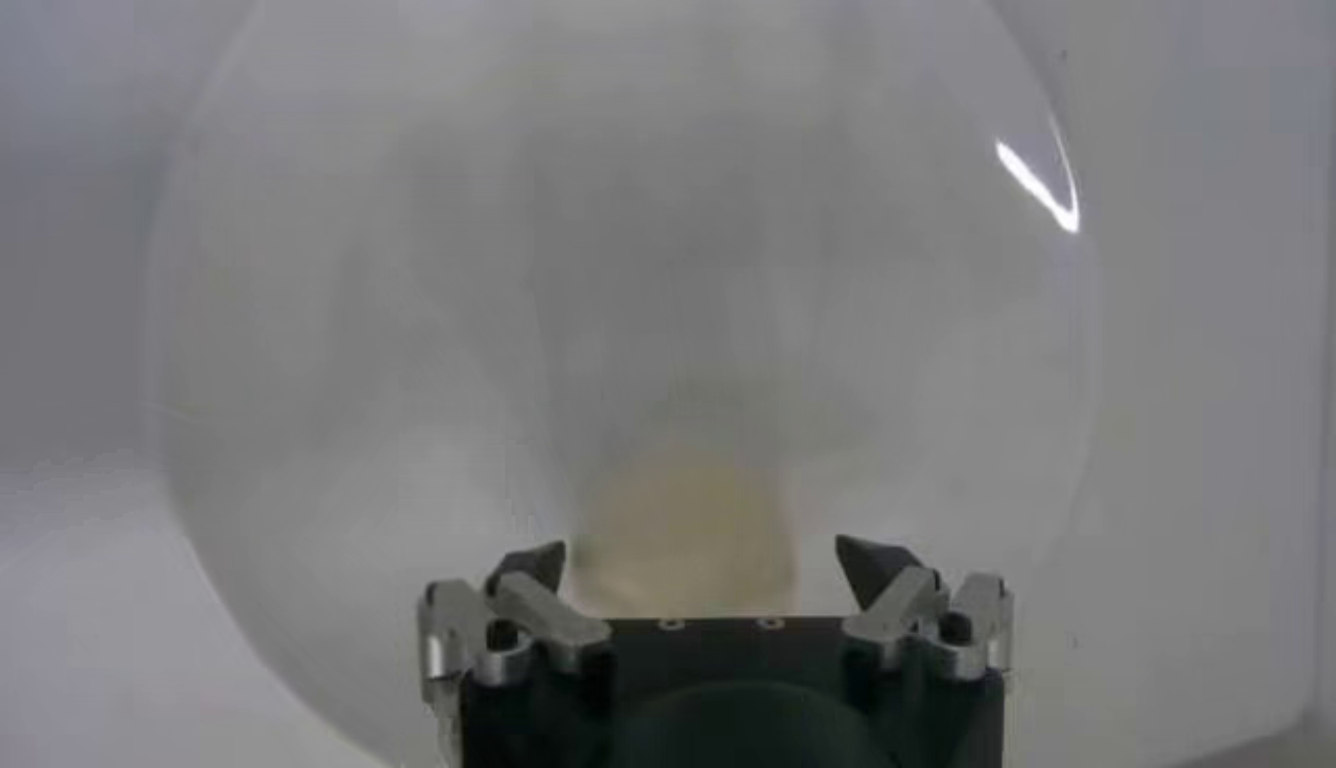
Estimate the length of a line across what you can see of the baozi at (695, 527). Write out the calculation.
Physical size ≈ 7.6 cm
Endpoints: (581, 524), (787, 530)
Apparent size = √((787 - 581)² + (530 - 524)²) = 206 px
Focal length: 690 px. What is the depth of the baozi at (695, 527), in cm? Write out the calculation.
Depth = focal length × physical size / apparent size = 690 × 7.6 / 206 = 25.5 cm
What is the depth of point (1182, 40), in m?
0.278
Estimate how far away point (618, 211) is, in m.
0.228
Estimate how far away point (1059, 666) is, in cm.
30.1
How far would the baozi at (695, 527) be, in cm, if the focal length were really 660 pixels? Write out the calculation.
Depth = focal length × physical size / apparent size = 660 × 7.6 / 206 = 24.3 cm
